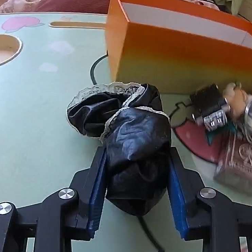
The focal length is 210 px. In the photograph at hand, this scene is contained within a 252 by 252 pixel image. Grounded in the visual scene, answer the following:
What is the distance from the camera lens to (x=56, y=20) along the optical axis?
28.0 cm

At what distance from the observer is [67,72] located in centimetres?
20.4

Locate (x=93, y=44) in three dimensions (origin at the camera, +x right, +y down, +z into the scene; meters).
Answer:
(-0.041, -0.101, 0.247)

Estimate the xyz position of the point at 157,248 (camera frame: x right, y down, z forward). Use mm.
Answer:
(19, 76, 113)

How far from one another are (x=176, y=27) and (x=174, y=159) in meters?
0.22

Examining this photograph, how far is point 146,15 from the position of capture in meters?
0.24

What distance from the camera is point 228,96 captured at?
16.7cm

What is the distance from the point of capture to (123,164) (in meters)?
0.10

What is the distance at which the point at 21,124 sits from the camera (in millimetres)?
155

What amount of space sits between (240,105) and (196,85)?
0.05 meters

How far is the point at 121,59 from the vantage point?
156 millimetres

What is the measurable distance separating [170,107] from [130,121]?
3.79 inches

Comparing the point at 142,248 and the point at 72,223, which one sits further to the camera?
the point at 142,248

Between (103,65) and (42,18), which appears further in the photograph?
(42,18)

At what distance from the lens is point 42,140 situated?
15.0 centimetres

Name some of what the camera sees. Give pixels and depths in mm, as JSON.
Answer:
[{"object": "black crumpled bag", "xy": [133, 141], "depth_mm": 99}]

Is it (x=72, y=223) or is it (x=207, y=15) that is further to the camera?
(x=207, y=15)

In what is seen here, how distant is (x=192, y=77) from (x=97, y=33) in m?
0.15
